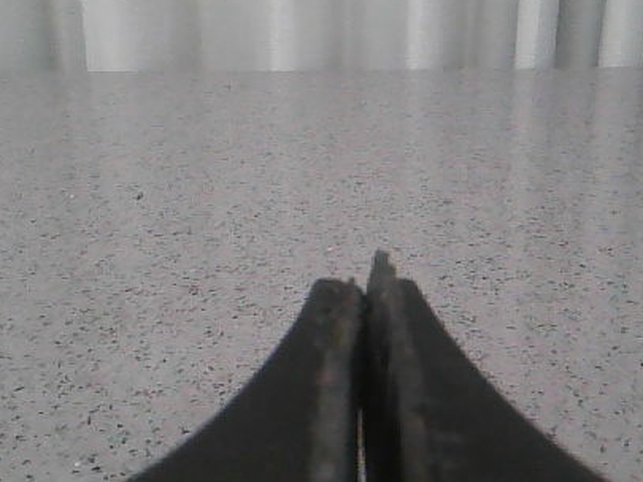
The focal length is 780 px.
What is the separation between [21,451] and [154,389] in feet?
0.152

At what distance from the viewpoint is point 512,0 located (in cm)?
73.5

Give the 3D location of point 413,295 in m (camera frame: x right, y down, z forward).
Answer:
(0.013, 0.008, 0.114)

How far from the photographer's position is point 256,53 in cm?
75.2

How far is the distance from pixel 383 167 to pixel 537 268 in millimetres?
157

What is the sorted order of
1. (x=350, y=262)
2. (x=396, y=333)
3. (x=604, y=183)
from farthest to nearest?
(x=604, y=183)
(x=350, y=262)
(x=396, y=333)

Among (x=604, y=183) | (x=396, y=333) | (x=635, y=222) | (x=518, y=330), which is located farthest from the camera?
(x=604, y=183)

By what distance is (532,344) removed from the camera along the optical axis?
0.306 m

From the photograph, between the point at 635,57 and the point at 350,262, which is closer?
the point at 350,262

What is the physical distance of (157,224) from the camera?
419mm

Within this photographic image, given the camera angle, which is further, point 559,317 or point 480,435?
point 559,317

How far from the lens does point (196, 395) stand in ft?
0.933

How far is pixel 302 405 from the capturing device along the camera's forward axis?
0.271ft

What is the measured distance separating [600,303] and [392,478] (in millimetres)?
271

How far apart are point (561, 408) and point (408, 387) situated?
202 mm

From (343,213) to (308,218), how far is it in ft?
0.066

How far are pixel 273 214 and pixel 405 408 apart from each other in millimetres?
346

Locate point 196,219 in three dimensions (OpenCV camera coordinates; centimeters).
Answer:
(-6.7, -1.2, 42.2)

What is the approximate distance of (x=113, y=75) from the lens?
741mm

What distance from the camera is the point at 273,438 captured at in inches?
2.99

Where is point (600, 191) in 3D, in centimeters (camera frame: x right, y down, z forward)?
(16.3, -2.9, 44.7)

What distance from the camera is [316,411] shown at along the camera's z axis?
81mm
